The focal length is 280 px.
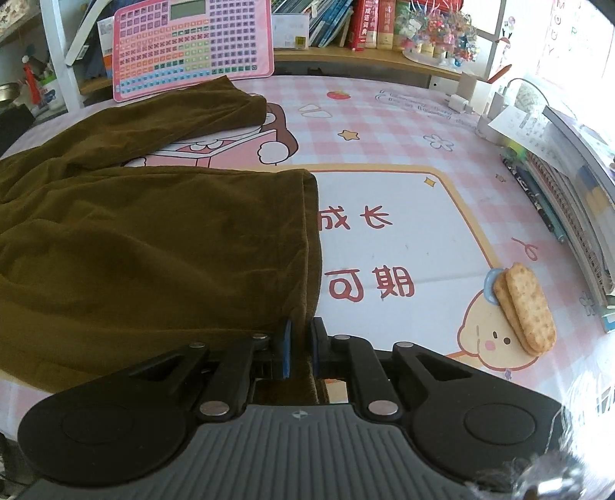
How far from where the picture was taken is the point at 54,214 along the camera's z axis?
0.698 ft

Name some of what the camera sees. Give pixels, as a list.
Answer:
- brown trousers (153, 246)

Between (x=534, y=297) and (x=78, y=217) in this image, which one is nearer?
(x=534, y=297)

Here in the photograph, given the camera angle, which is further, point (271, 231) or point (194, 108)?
point (194, 108)

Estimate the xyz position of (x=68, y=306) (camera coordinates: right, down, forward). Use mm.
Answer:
(-157, 34, 149)

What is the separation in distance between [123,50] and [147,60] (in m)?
0.06

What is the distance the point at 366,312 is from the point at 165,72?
0.52 meters

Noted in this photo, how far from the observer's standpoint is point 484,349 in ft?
0.53

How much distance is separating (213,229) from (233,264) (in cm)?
3.3

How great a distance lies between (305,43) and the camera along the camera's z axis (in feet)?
1.48

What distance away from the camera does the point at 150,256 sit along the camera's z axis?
6.57 inches

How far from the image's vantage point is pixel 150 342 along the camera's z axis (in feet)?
0.46

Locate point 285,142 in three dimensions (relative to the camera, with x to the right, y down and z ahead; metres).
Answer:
(-0.013, -0.125, 0.300)

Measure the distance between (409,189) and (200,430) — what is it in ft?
0.87

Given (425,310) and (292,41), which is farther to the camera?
(292,41)

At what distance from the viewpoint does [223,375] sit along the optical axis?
7.0 cm

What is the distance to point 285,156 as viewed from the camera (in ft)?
0.93

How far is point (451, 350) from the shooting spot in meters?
0.16
